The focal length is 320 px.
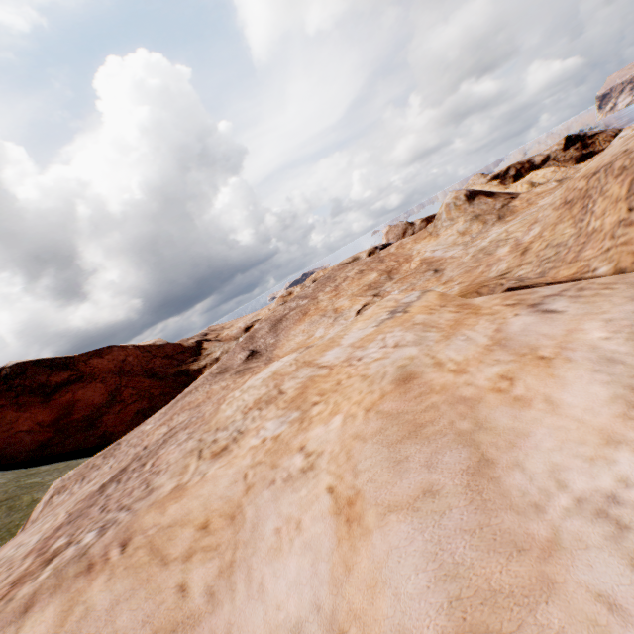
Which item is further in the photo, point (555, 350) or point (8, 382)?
point (8, 382)

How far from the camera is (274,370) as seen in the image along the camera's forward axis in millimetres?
8430

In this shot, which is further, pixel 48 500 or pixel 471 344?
pixel 48 500

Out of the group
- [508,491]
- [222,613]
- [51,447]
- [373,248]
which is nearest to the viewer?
[508,491]

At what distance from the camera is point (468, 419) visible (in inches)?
141

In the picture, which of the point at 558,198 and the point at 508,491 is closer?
the point at 508,491

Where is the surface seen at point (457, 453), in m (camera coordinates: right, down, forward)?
(1.44, 1.40, 3.25)

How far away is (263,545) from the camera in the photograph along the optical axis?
331cm

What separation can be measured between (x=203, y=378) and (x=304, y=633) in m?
13.5

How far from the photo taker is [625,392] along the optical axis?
9.47ft

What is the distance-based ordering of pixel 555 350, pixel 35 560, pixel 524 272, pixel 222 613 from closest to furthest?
pixel 222 613 < pixel 555 350 < pixel 35 560 < pixel 524 272

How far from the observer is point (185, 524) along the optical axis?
419 cm

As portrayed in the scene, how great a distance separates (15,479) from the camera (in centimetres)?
1471

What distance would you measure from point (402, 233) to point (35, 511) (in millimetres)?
60966

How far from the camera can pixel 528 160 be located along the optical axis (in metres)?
54.8

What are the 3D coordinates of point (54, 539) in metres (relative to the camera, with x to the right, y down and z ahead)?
(-4.36, 3.70, 5.27)

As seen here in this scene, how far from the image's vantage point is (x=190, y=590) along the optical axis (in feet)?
10.6

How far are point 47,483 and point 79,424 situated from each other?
9.18 metres

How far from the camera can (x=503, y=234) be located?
13.1m

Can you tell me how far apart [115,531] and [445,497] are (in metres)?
4.67

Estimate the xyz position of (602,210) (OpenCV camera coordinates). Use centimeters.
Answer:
(606, -226, 672)

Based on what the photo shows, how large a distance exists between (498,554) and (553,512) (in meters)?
0.52

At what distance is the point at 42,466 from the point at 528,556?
23.0 meters
